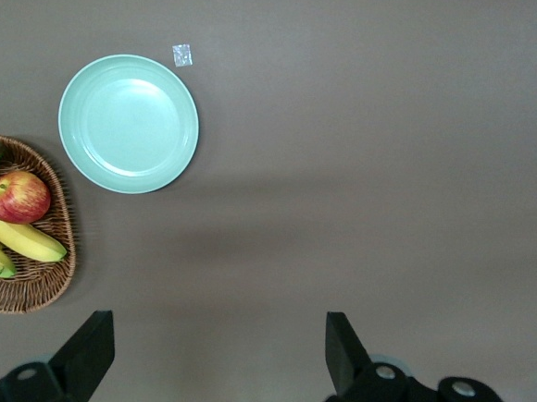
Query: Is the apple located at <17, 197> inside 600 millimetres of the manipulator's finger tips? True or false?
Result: True
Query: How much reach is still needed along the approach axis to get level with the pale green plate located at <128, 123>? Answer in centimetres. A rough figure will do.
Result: 38
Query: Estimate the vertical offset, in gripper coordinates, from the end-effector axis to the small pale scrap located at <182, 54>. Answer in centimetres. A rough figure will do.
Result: up by 22
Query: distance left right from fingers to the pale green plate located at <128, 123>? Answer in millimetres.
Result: left by 162
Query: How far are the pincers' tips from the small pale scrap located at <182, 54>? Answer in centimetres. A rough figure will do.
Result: 44
